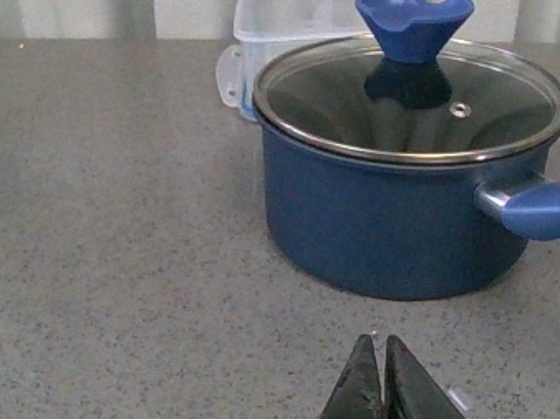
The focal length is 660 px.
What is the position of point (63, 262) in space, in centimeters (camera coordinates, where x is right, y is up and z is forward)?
(-12.4, -3.0, 38.4)

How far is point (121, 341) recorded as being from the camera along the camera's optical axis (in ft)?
1.074

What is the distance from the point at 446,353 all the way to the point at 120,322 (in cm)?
16.3

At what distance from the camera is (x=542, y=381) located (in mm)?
297

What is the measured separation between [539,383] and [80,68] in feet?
1.725

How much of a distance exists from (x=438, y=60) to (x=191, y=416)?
0.774 ft

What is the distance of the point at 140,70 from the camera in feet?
2.129

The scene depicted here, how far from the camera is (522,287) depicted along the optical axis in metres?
0.353

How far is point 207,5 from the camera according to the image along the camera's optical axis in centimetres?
71.6

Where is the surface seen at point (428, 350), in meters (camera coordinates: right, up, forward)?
(0.072, -0.068, 0.317)

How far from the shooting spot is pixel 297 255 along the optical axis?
0.366 m

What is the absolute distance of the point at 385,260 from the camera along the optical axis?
0.330 metres

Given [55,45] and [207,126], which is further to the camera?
[55,45]

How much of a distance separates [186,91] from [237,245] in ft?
0.830

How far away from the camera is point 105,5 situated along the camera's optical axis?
28.65 inches

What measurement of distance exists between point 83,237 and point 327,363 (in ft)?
0.585

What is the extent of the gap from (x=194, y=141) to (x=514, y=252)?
26.6 centimetres

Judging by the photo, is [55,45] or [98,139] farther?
[55,45]

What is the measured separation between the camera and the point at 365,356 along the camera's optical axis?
9.5 centimetres

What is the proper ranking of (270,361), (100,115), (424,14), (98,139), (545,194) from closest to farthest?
(545,194) → (270,361) → (424,14) → (98,139) → (100,115)

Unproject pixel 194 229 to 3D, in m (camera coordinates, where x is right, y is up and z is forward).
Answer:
(-0.052, -0.012, 0.410)

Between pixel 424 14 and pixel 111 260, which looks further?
pixel 111 260

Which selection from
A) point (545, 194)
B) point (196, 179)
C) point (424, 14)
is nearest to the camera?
point (545, 194)
